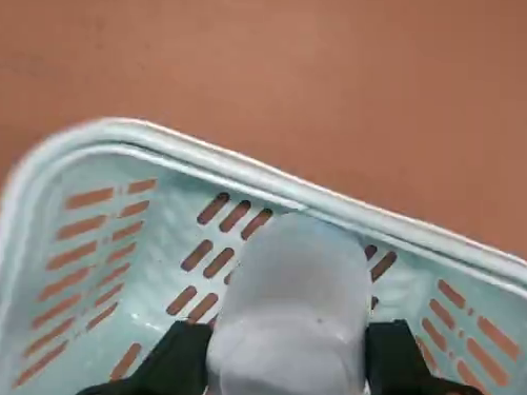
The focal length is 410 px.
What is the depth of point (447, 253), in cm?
18.5
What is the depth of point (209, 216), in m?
0.328
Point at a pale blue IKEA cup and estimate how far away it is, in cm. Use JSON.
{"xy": [286, 316], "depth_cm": 11.7}
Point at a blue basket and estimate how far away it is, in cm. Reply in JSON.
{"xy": [429, 233], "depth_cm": 18.5}
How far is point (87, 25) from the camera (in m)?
0.301
